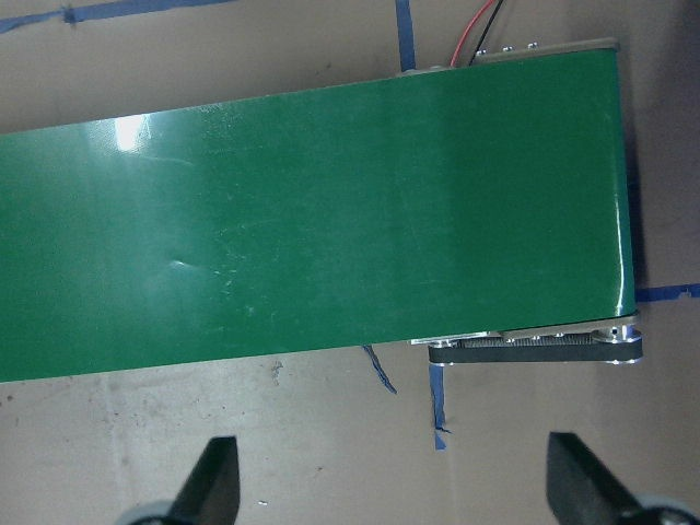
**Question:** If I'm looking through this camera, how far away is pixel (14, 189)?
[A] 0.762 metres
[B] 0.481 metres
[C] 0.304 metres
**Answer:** [C]

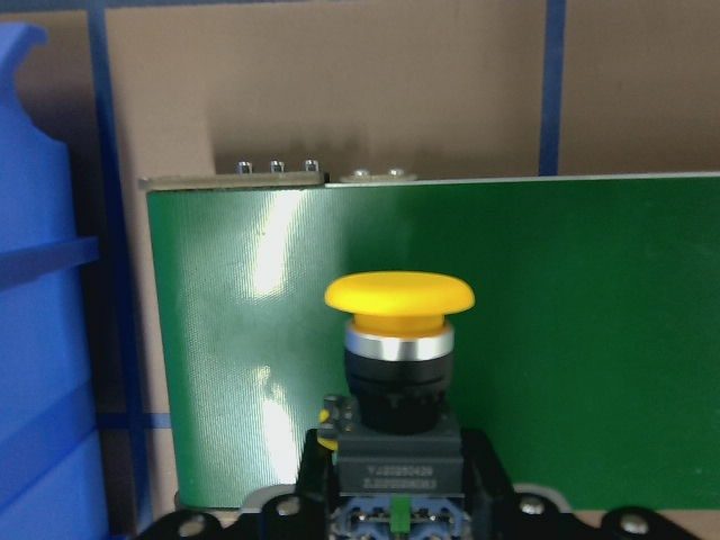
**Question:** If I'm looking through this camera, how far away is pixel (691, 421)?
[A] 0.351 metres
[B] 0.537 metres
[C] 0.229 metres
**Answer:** [C]

